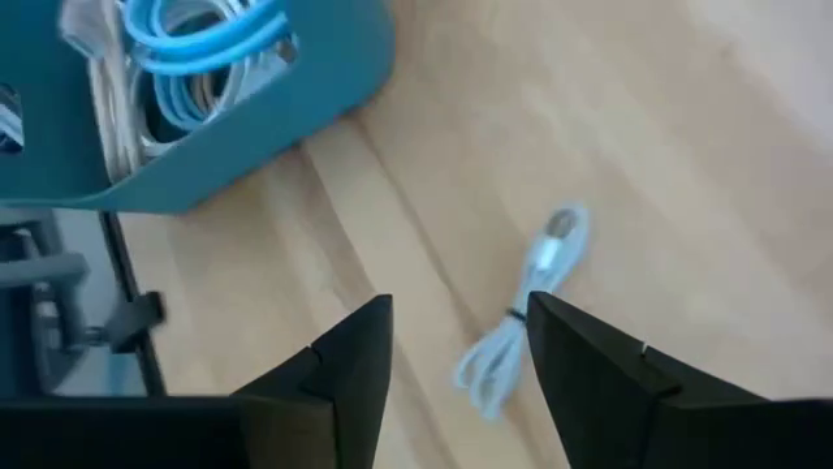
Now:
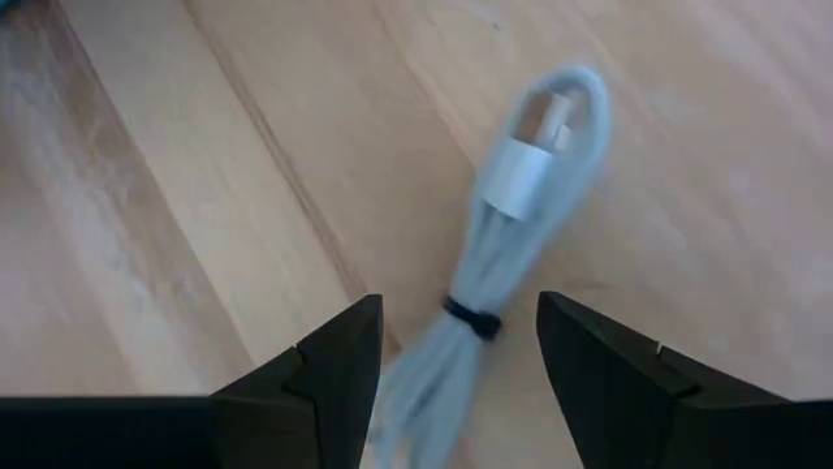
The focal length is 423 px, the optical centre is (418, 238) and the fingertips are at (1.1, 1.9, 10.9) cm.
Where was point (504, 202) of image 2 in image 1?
[539, 263]
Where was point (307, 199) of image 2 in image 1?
[433, 252]
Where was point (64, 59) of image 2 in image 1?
[305, 176]
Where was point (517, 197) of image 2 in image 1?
[545, 261]
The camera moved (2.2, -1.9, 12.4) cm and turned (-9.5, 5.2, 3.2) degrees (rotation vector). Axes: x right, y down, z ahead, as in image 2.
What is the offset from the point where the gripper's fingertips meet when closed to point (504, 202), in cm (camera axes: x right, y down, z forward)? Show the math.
Same point in image 1: (539, 263)
Lens distortion: small
Without the rotation = (539, 263) rotated by (9.5, -5.2, -3.2) degrees = (498, 187)
Parallax in y = 187 - 202 = -15 px
Pixels from centre = 187 - 238 = -51 px
Depth = (focal length * move down - pixels from centre * move ahead) / parallax = (423 * (-1.9) - (-51) * 12.4) / (-15) = (-803.7 - (-632.4)) / (-15) = -171.3 / (-15) = 11.4 cm
Right of the camera = (x - centre x) * depth / focal length = (504 - 418) * 11.4 / 423 = 2.3 cm
Down from the camera = (y - centre y) * depth / focal length = (202 - 238) * 11.4 / 423 = -1.0 cm
From the fingertips = (right, down, depth) - fingertips = (2.3, -1.0, 11.4) - (1.1, 1.9, 10.9) = (1.2, -2.9, 0.5) cm
Between the fingers? no
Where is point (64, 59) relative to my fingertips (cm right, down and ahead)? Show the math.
Same point in image 1: (305, 176)
Lens distortion: small
Without the rotation = (305, 176) rotated by (9.5, -5.2, -3.2) degrees = (252, 107)
Parallax in x = 252 - 64 = 188 px
Pixels from centre = 252 - 418 = -166 px
Depth = (focal length * move right - pixels from centre * move ahead) / parallax = (423 * 2.2 - (-166) * 12.4) / 188 = (930.6 - (-2058.4)) / 188 = 2989 / 188 = 15.9 cm
Right of the camera ≈ -13.5 cm
Down from the camera ≈ -6.8 cm
From the fingertips = (right, down, depth) - fingertips = (-13.5, -6.8, 15.9) - (1.1, 1.9, 10.9) = (-14.6, -8.7, 5.0) cm
Between the fingers? no
